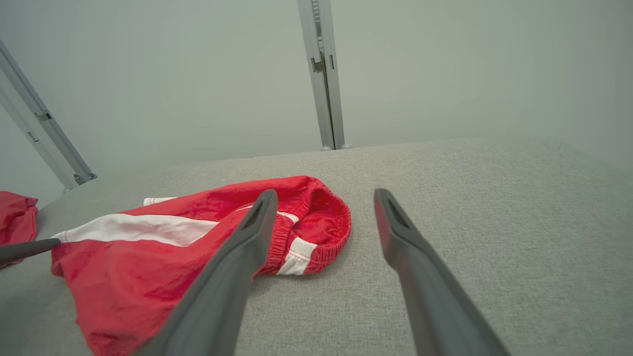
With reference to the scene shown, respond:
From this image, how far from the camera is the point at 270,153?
839 millimetres

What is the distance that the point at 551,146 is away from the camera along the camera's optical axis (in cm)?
38.1

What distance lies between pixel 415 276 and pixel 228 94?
2.589 feet

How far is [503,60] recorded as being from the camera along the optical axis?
59.3 centimetres

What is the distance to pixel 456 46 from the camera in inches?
23.33

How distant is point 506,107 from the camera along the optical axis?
65.0cm

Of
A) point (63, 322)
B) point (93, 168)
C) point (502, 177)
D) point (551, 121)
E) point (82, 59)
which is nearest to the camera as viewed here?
point (63, 322)

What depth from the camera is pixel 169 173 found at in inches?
19.90

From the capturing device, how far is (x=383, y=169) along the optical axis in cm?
38.2

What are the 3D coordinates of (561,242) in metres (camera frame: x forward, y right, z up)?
(0.227, 0.239, -0.063)

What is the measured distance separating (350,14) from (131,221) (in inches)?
24.69

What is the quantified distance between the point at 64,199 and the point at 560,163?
91.0cm

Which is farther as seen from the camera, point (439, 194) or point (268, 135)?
point (268, 135)

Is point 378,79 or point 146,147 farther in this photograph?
point 146,147

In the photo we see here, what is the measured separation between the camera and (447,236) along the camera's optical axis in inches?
9.97

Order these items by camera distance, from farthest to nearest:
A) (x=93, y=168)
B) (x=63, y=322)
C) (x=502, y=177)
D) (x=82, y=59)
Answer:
1. (x=93, y=168)
2. (x=82, y=59)
3. (x=502, y=177)
4. (x=63, y=322)

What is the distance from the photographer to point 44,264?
1.045ft

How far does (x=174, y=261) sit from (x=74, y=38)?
927 mm

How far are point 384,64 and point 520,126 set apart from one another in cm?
43.0

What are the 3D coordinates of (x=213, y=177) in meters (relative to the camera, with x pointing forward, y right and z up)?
(0.447, -0.188, -0.001)

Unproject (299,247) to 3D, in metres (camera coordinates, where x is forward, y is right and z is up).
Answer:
(0.227, -0.015, -0.066)

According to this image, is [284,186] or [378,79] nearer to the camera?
[284,186]

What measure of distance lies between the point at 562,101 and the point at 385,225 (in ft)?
2.800
